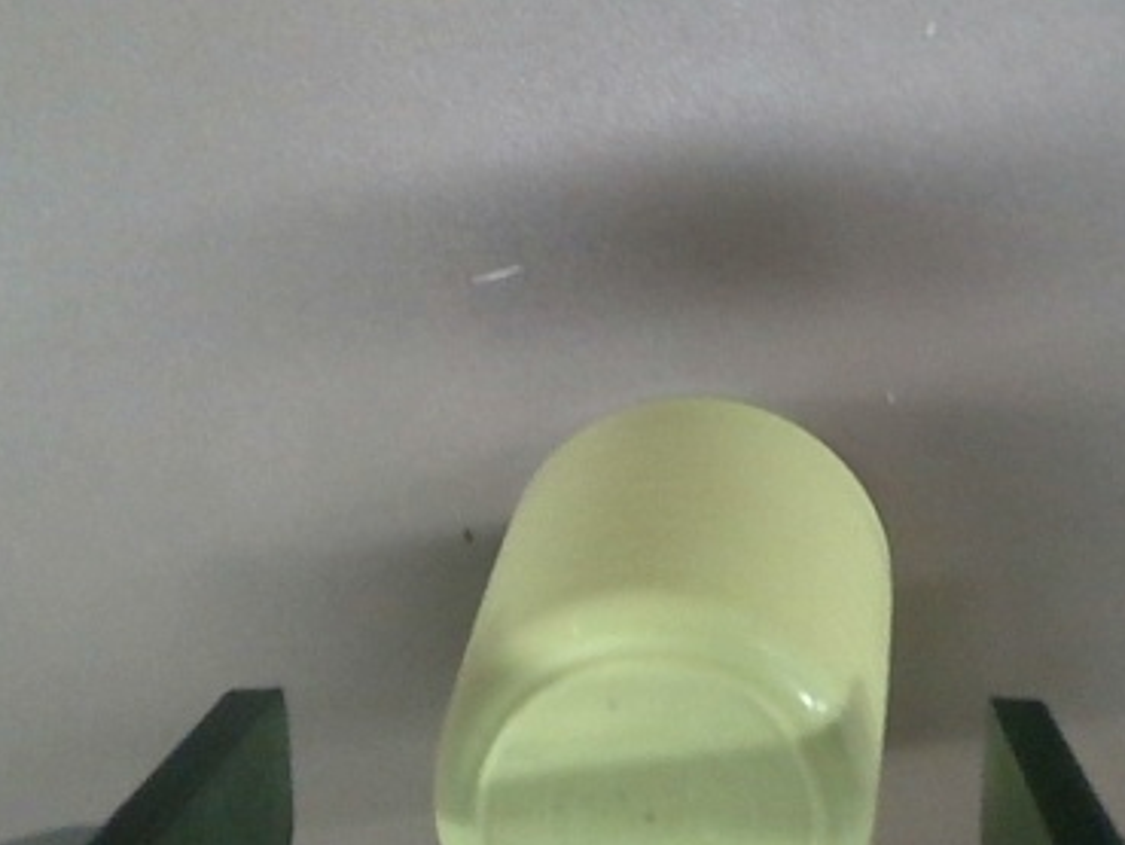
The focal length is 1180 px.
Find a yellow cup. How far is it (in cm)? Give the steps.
Pixel: (663, 739)
Edge pixels: (459, 680), (883, 727)
Apparent span = √((883 − 459)² + (727 − 680)²) = 427 px
Actual span ≈ 5.6 cm
Distance from the camera = focal length × actual span / apparent span = 1180 × 5.6 / 427 = 15.5 cm
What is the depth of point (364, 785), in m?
0.238
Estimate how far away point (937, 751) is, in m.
0.233
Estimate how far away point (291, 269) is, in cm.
22.9
